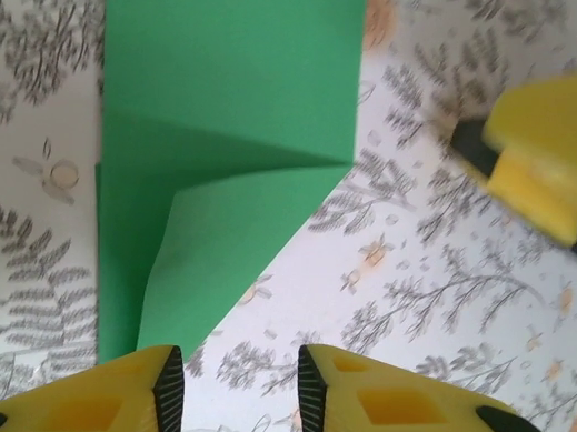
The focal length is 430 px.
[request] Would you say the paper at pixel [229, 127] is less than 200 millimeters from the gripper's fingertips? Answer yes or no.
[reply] yes
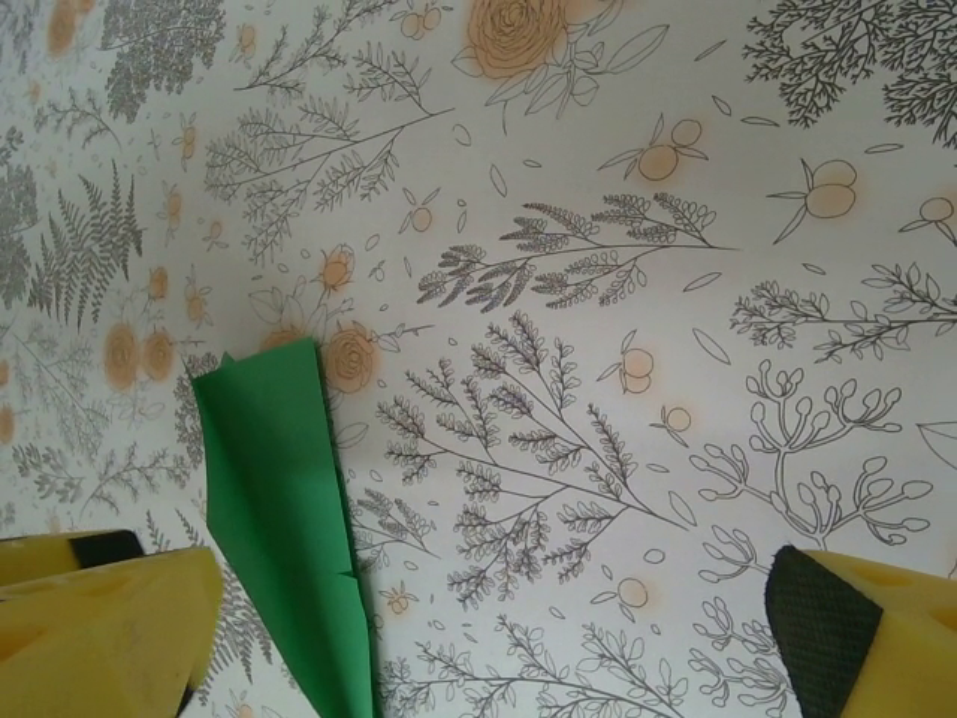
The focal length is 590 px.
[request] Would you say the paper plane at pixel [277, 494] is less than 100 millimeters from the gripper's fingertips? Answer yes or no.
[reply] no
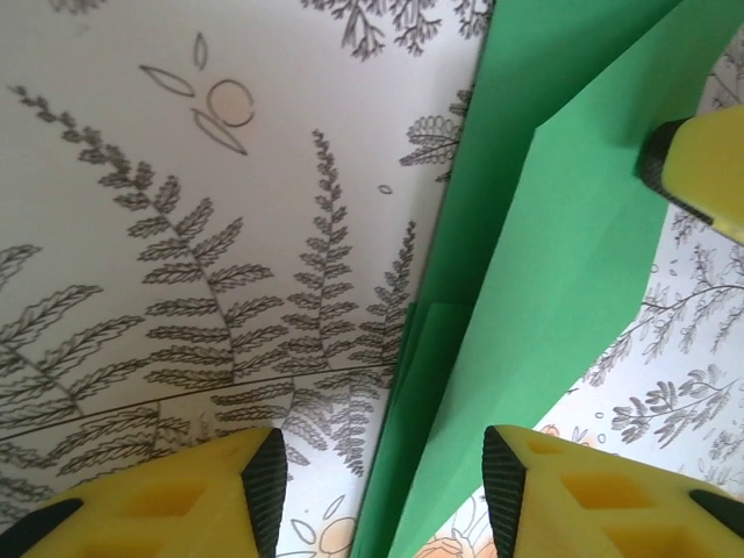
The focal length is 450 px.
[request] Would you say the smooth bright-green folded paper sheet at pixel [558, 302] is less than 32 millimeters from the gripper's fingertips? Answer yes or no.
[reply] no
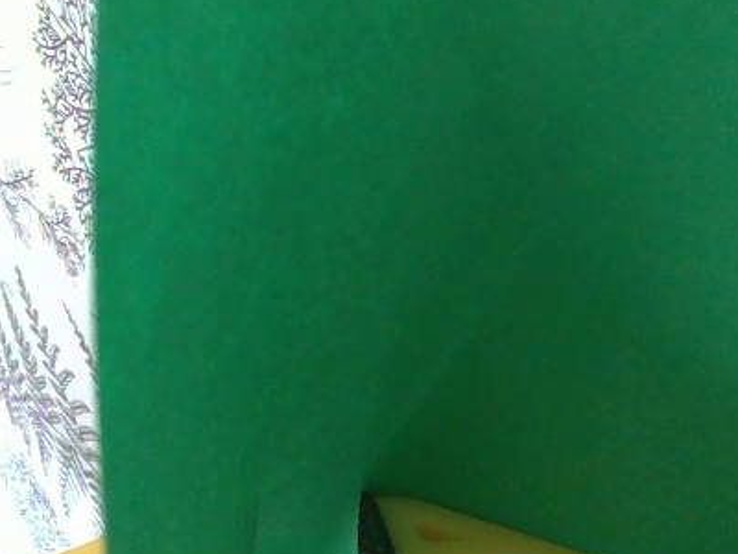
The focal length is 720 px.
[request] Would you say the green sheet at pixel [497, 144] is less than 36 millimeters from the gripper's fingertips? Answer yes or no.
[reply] no
